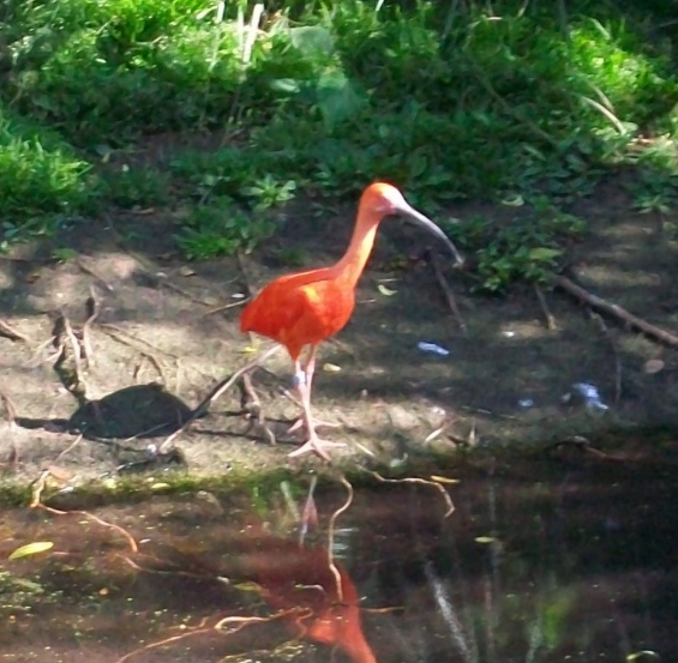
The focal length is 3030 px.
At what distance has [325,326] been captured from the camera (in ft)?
39.2

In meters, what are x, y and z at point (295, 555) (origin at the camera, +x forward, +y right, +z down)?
(10.64, -0.15, 0.79)

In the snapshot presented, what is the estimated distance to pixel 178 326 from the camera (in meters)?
13.4

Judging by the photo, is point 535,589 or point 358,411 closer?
point 535,589

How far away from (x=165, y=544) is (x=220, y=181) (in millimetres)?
4593

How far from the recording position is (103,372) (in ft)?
42.4

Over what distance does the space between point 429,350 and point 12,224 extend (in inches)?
96.5

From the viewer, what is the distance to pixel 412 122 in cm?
1581

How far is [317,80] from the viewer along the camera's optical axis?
16.4m

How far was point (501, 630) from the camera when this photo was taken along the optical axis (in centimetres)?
954

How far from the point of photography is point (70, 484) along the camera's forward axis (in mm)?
11811

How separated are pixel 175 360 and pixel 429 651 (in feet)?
13.1

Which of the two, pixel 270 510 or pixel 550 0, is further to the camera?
pixel 550 0

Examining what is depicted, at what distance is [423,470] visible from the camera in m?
12.0

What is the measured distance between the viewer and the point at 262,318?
1219cm

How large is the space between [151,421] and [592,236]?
305 cm

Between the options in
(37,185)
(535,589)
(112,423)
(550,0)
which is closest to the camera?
(535,589)

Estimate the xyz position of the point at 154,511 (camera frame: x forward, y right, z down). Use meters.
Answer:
(11.45, -0.70, 0.68)

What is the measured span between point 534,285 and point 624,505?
278 cm

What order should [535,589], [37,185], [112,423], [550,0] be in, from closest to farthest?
[535,589] < [112,423] < [37,185] < [550,0]

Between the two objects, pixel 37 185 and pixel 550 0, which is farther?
pixel 550 0

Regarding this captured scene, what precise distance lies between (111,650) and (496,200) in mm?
6139

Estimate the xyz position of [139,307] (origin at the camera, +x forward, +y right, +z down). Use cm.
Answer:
(1365, -90, -11)
